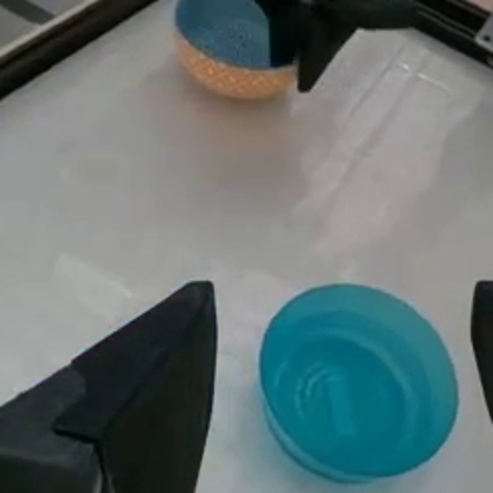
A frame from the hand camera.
Is the blue bowl at (356,368) narrow enough for the jaws at an opening of 300 mm? Return JSON.
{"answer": true}
Looking at the picture, would you say the smallest bowl at (223,25) is left or right of the blue bowl at (356,368)? Return JSON.
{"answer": "left"}
Does the smallest bowl at (223,25) need to move down or up in the image so that it reaches the blue bowl at (356,368)? Return JSON.
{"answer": "down"}
